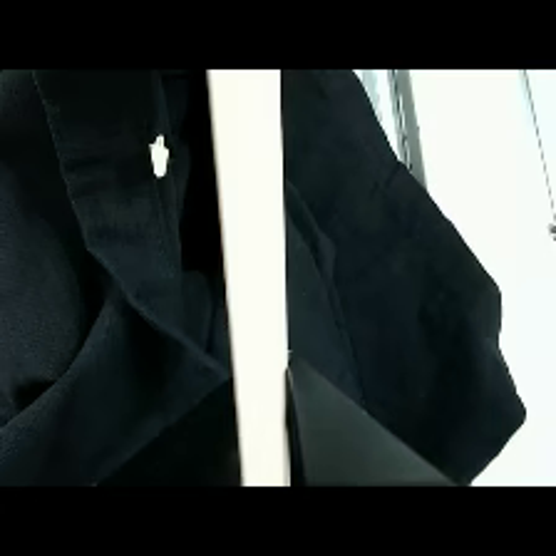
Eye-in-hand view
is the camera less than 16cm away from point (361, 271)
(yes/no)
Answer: No
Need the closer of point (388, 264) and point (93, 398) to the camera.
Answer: Point (93, 398)
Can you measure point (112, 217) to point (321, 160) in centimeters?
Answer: 12.7cm
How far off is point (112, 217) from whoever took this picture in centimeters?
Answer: 24.9cm
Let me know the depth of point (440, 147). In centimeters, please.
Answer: 35.2cm
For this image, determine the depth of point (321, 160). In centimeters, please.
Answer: 32.3cm
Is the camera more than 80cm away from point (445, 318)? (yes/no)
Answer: No
